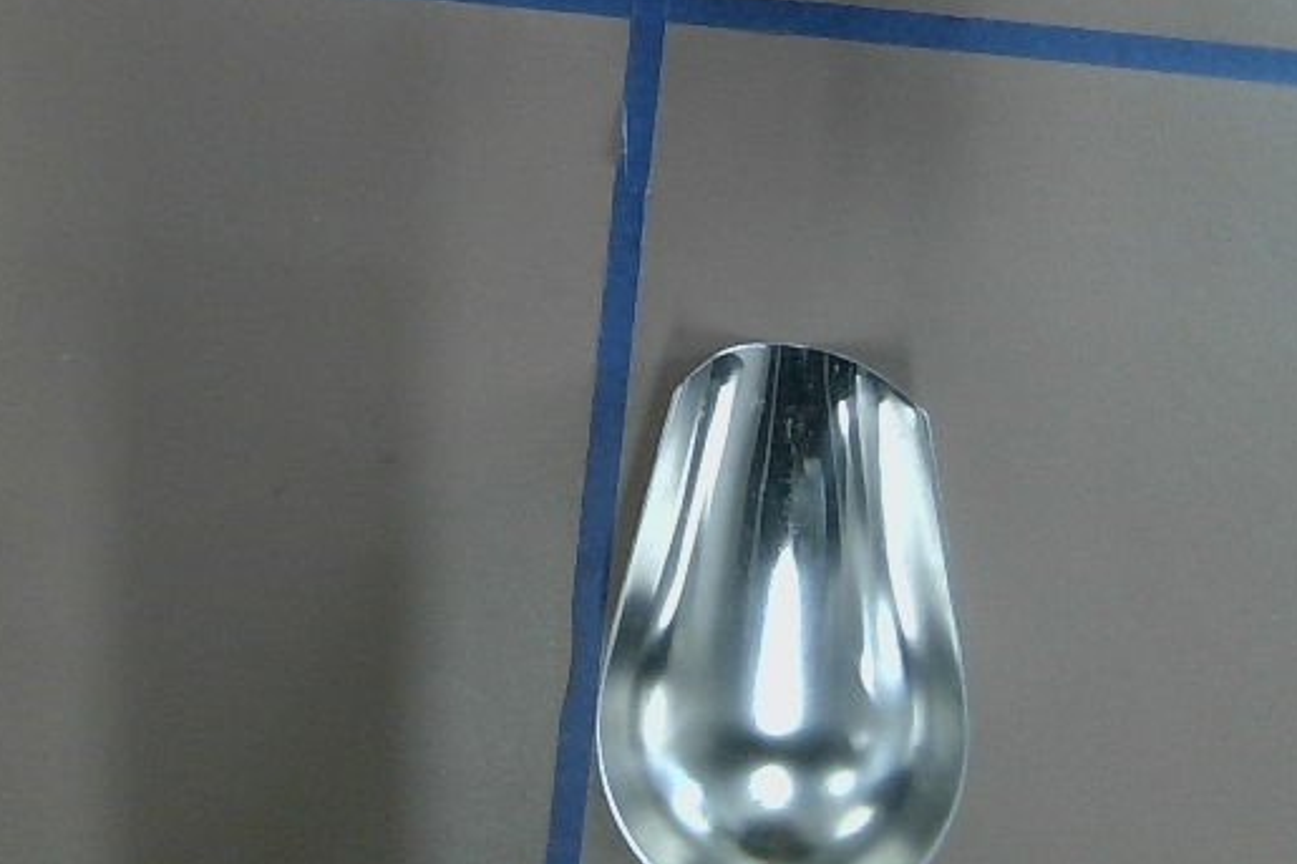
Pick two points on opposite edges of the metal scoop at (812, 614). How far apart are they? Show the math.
True span ≈ 9.5 cm
Opposite edges: (613, 614), (953, 614)
Span in pixels = 953 − 613 = 340 px
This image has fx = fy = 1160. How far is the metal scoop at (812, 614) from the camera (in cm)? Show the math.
Depth = focal length × true span / span in pixels = 1160 × 9.5 / 340 = 32.4 cm
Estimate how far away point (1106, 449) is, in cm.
34.0
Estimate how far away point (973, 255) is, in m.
0.337
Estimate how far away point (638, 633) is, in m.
0.326
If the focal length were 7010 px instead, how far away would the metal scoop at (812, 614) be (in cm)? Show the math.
Depth = focal length × true span / span in pixels = 7010 × 9.5 / 340 = 195.9 cm
